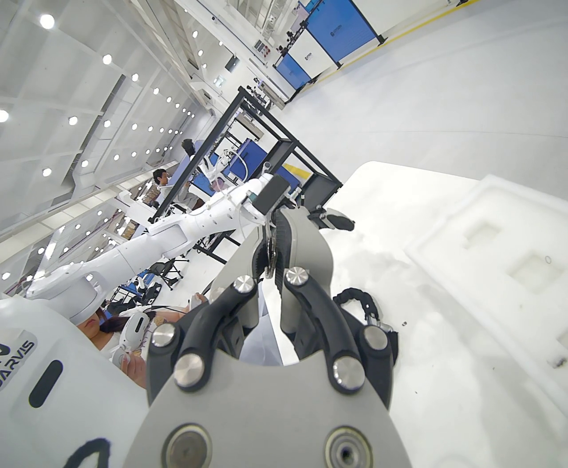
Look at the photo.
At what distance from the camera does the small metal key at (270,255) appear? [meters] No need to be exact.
about 0.12 m
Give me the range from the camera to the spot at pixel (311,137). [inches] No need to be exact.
about 129 in
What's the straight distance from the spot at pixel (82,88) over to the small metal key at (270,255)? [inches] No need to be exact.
about 202 in
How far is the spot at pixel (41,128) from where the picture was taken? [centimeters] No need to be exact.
about 314 cm
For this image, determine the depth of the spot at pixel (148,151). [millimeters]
about 5808 mm
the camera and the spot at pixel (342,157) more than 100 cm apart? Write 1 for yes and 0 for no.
1
